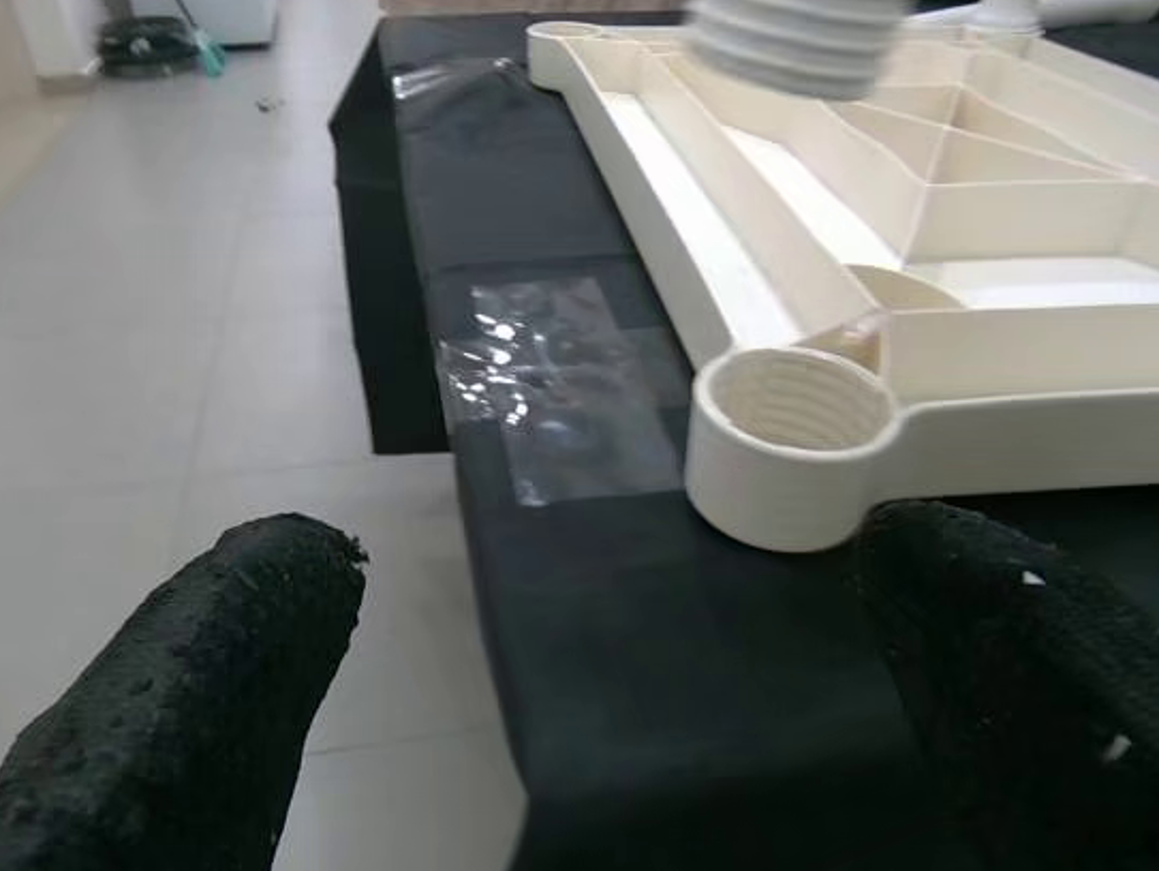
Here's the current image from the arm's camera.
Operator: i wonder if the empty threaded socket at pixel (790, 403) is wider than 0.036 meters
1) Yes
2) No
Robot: 1) Yes
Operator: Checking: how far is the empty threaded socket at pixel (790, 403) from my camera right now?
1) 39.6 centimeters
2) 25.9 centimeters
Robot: 2) 25.9 centimeters
